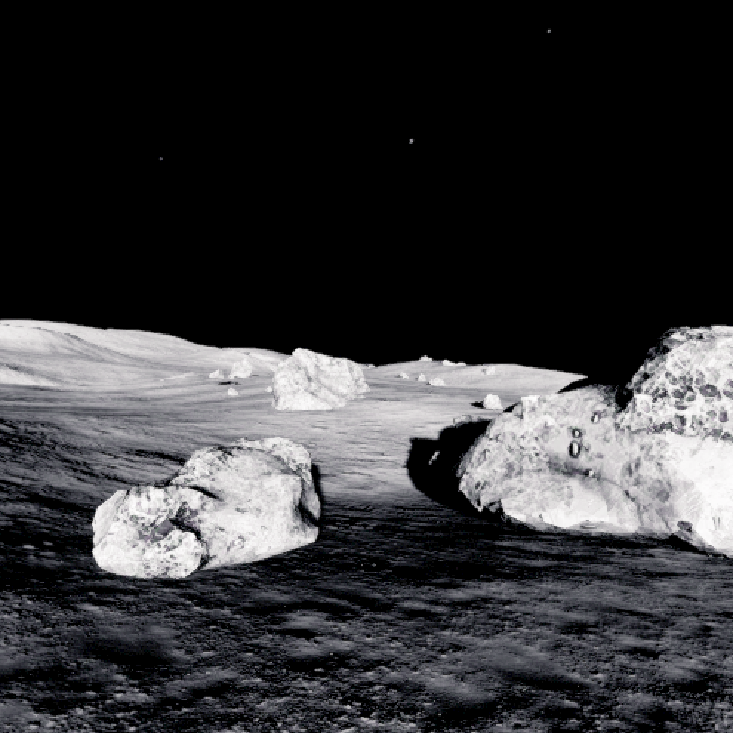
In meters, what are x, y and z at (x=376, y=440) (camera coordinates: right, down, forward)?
(1.05, 6.91, 42.25)

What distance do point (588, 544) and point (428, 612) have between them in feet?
30.8

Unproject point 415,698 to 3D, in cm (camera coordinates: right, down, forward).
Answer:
(64, 432, 574)

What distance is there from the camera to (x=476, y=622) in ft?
27.2

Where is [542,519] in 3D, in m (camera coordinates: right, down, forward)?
(5.92, 5.17, 15.03)

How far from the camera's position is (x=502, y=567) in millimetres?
11979

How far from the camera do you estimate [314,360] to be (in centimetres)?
7013

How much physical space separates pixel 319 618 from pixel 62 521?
873 centimetres

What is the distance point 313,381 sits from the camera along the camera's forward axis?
2397 inches

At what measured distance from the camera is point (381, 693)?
5.81 metres

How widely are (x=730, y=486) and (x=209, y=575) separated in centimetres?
1342

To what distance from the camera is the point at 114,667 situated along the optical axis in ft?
19.8

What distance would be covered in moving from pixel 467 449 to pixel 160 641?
16.0m

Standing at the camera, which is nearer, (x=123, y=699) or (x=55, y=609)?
(x=123, y=699)

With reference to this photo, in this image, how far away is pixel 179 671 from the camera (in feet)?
19.8

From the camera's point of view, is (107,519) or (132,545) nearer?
(132,545)

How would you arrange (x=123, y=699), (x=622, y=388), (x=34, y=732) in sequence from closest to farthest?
(x=34, y=732), (x=123, y=699), (x=622, y=388)

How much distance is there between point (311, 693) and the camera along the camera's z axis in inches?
225

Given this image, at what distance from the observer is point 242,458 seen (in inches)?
505

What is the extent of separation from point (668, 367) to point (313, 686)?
13639 millimetres

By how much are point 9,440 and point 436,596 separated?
85.3 ft

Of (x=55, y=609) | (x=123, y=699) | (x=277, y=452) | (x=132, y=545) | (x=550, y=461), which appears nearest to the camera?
(x=123, y=699)

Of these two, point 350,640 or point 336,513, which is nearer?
point 350,640
